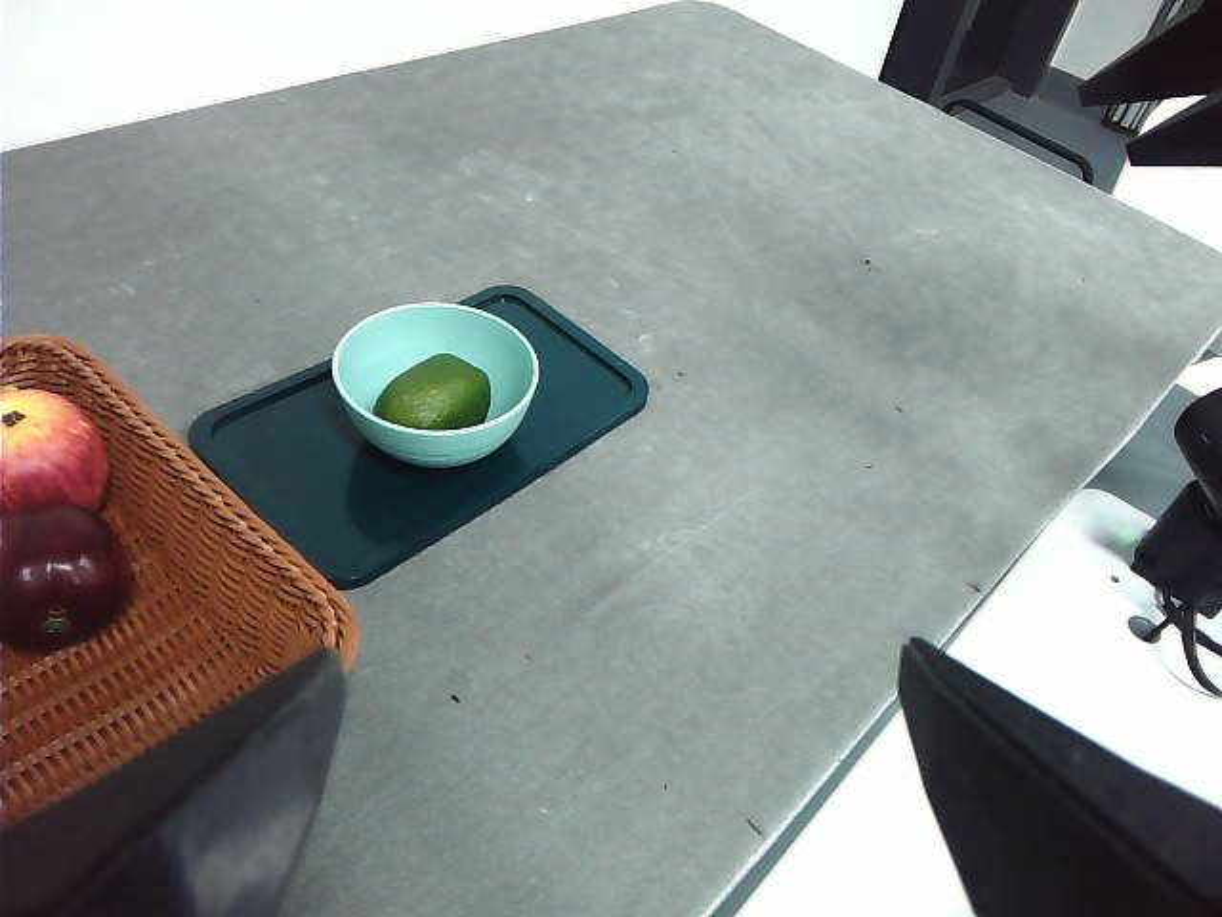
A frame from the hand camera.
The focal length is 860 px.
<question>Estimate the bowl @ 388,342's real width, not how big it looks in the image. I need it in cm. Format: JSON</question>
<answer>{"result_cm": 11.5}</answer>
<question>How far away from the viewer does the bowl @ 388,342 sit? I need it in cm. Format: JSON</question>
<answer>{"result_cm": 54.5}</answer>
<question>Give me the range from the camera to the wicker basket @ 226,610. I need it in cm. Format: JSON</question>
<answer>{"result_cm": 42.6}</answer>
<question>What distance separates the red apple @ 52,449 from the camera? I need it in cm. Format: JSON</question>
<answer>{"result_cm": 41.6}</answer>
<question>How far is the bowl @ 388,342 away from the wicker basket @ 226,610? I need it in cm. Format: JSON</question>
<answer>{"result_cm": 19.5}</answer>
